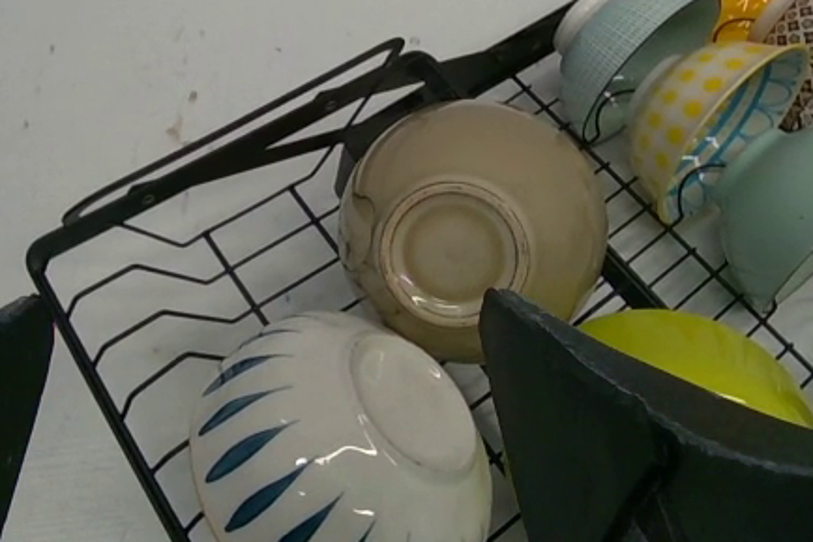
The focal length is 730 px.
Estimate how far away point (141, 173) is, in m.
0.436
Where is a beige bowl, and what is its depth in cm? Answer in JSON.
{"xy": [465, 222], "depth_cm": 26.7}
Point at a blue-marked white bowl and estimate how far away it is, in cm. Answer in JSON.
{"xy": [334, 466], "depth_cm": 21.5}
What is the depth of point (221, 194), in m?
0.441
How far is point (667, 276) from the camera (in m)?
0.425
